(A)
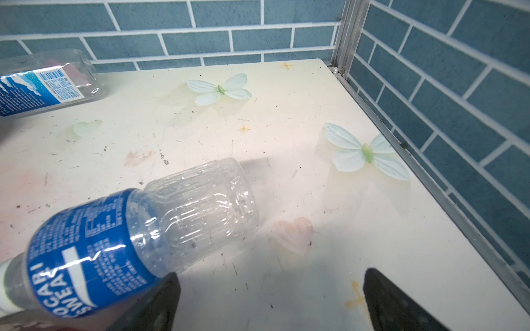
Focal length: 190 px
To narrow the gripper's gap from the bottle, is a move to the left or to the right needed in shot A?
left

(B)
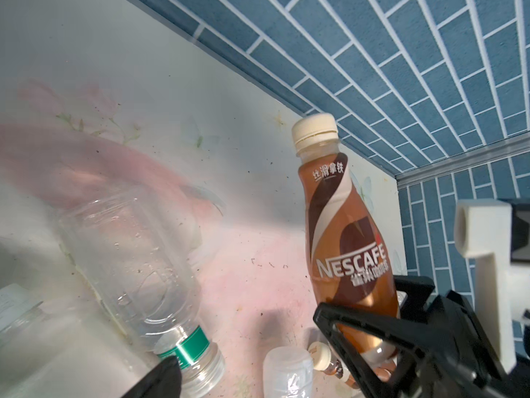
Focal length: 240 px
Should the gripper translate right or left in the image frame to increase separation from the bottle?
left

